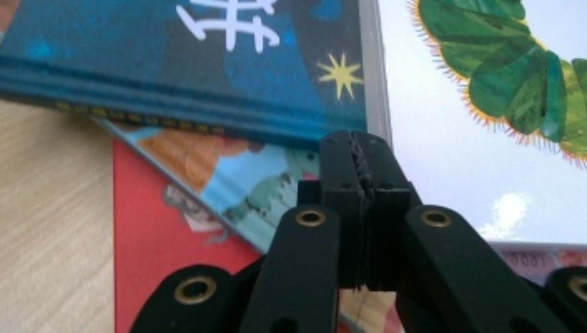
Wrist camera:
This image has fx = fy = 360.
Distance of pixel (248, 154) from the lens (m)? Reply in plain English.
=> Pixel (248, 154) sits 0.114 m from the camera.
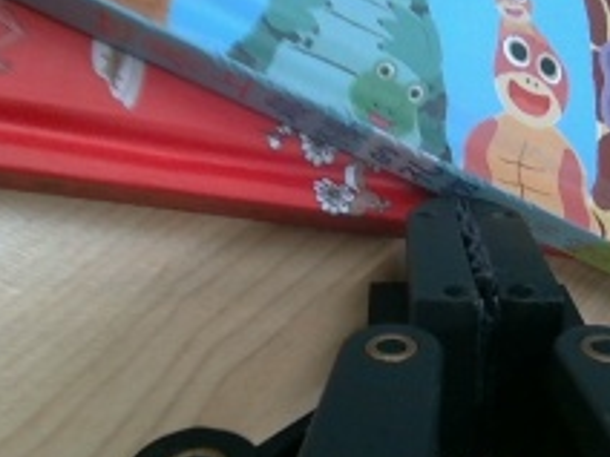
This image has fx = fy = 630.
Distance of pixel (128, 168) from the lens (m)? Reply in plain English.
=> Pixel (128, 168) sits 0.091 m from the camera.
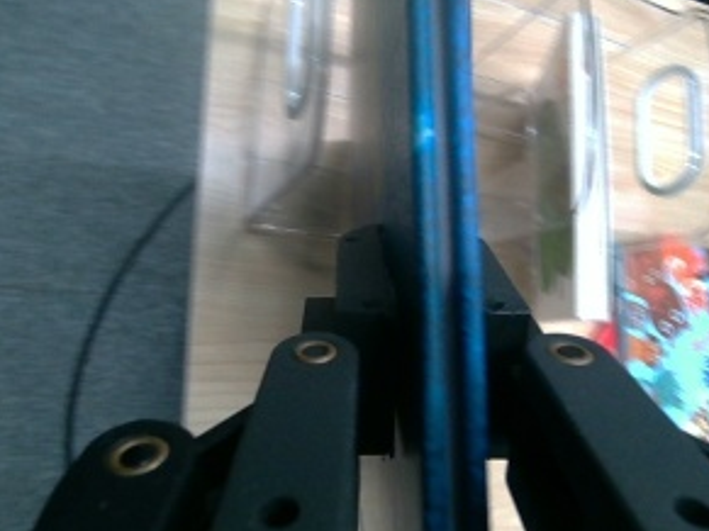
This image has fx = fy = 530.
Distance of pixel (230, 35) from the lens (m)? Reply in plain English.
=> Pixel (230, 35) sits 0.345 m from the camera.
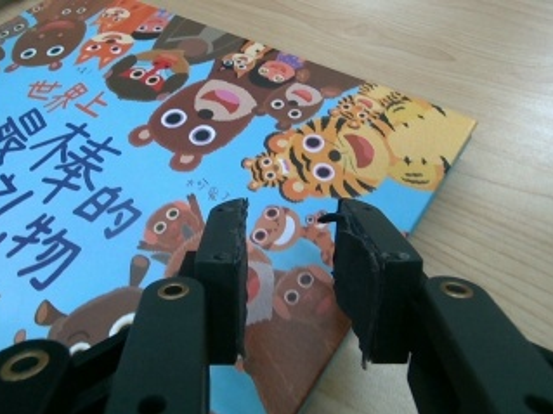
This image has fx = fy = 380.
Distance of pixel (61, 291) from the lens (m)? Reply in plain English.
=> Pixel (61, 291) sits 0.120 m from the camera.
